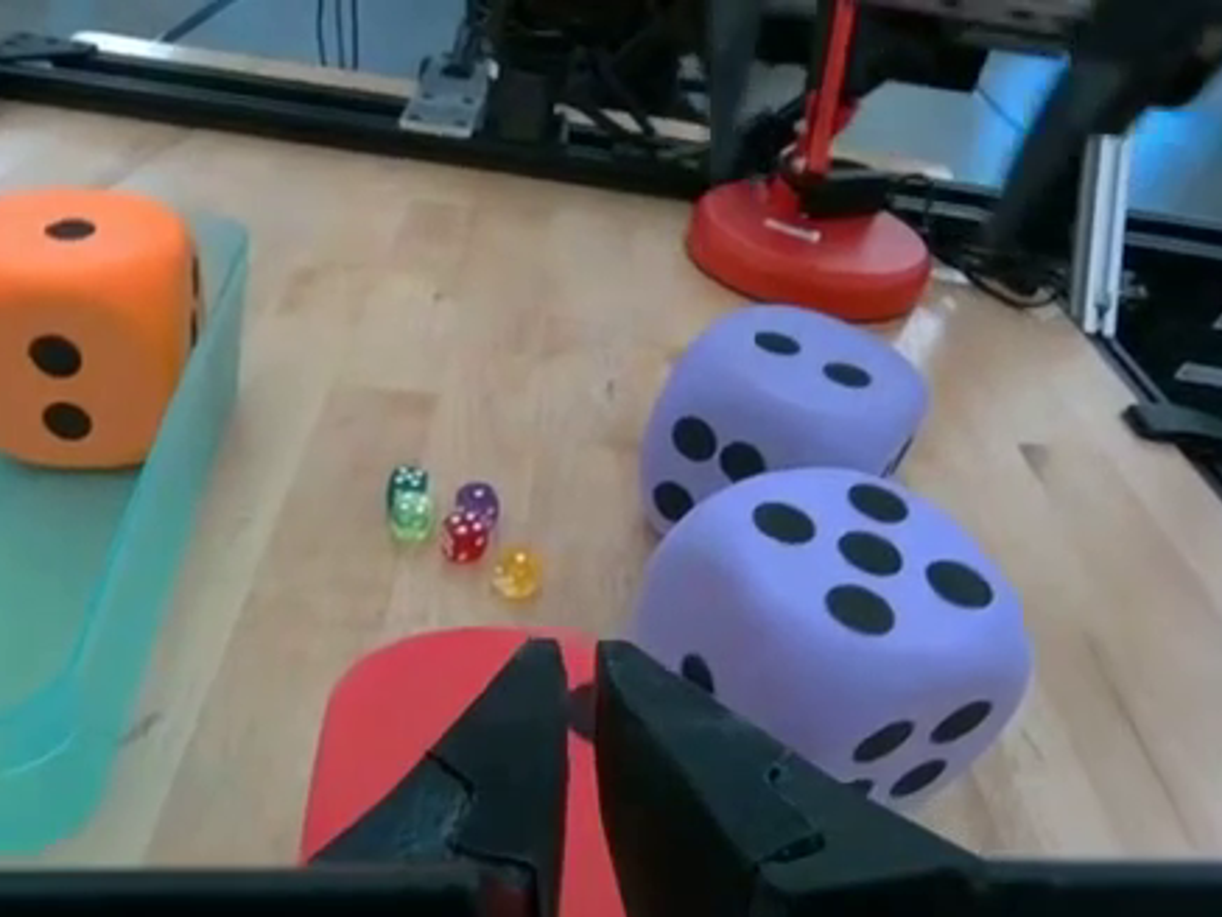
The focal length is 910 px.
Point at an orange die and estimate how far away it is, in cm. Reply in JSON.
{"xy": [68, 280], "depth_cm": 29.6}
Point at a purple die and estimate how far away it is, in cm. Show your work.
Pixel: (826, 605)
Endpoints: (691, 516), (1008, 721)
Apparent size = sqrt((1008 - 691)^2 + (721 - 516)^2) = 378 px
Physical size: about 9.4 cm
Distance = focal length * physical size / apparent size = 910 * 9.4 / 378 = 22.6 cm
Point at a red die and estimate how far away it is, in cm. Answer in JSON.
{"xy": [465, 529], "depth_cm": 33.1}
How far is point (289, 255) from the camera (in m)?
0.497
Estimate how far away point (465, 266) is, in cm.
51.0
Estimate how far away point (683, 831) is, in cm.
7.3
